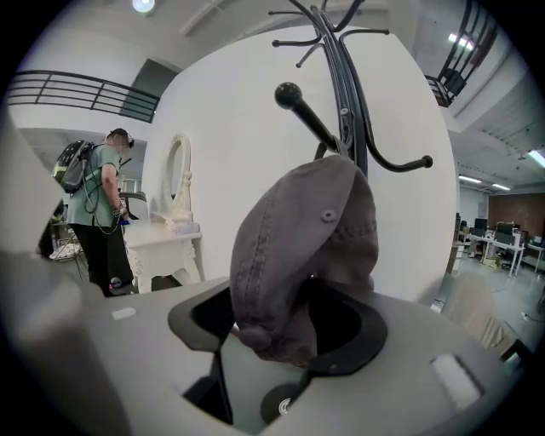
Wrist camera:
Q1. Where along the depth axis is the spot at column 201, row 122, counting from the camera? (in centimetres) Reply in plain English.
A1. In camera coordinates, the spot at column 201, row 122 has a depth of 79.8 cm.

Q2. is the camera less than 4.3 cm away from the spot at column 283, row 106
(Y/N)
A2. N

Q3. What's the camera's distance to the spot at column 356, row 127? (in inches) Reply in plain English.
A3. The spot at column 356, row 127 sits 5.5 in from the camera.

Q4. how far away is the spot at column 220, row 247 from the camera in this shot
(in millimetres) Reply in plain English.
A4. The spot at column 220, row 247 appears at a camera distance of 712 mm.

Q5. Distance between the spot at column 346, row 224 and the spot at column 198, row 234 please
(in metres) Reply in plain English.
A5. The 3D distance between the spot at column 346, row 224 and the spot at column 198, row 234 comes to 0.897 m.

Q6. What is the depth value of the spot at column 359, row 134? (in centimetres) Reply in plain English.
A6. Measured from the camera, the spot at column 359, row 134 is 14.1 cm away.

